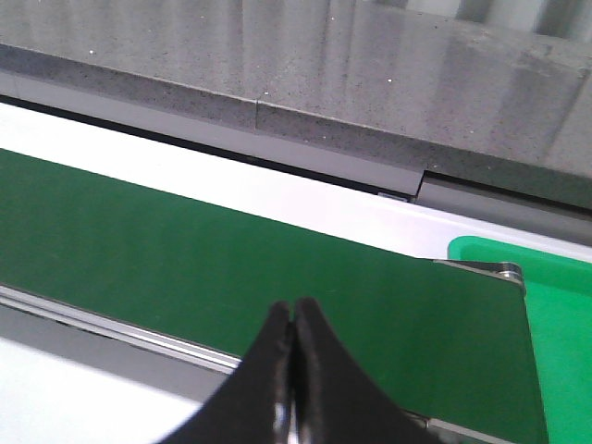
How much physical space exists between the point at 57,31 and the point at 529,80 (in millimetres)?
714

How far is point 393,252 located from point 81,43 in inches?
20.10

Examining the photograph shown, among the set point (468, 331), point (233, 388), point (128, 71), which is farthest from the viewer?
point (128, 71)

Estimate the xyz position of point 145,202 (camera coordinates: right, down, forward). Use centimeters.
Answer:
(-13.7, -0.9, 42.5)

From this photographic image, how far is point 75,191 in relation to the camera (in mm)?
428

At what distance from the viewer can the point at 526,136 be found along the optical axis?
0.568 meters

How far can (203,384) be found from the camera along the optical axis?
35.9cm

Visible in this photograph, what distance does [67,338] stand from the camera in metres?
0.380

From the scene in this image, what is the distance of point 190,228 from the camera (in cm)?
40.4

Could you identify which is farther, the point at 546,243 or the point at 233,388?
the point at 546,243

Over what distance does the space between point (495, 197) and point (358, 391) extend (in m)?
0.547

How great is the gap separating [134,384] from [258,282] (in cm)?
12.3

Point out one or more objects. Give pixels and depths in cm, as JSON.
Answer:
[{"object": "green belt", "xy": [232, 268], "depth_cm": 37.2}, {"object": "green tray", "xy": [546, 306], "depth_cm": 46.9}]

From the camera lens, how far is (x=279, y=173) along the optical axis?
605 mm

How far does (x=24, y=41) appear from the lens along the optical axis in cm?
61.2

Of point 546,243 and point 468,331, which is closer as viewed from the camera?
point 468,331

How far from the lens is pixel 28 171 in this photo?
17.49 inches

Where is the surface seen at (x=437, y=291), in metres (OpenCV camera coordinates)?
(0.119, 0.066, 0.377)
